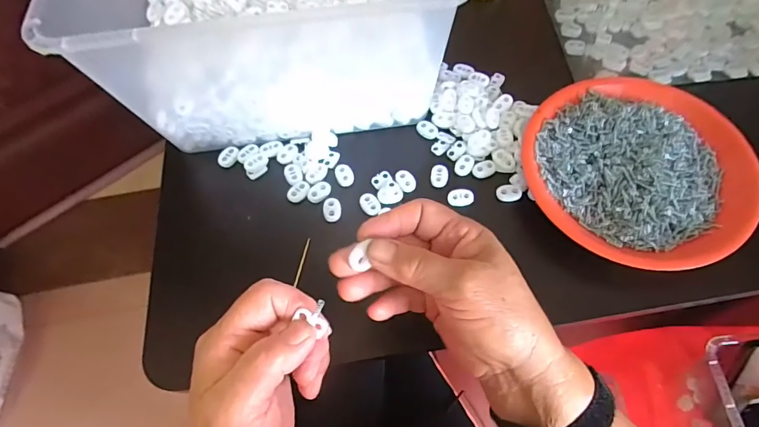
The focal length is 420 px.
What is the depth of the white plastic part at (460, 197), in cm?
37.4
